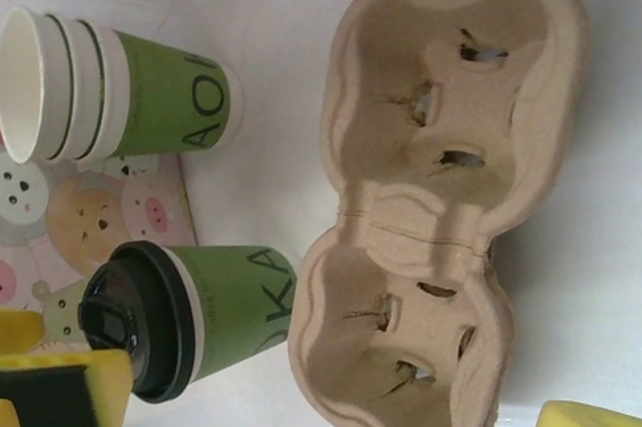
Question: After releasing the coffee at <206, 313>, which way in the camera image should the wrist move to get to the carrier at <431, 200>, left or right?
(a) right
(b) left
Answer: a

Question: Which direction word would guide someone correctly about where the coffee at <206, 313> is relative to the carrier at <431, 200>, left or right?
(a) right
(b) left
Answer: b

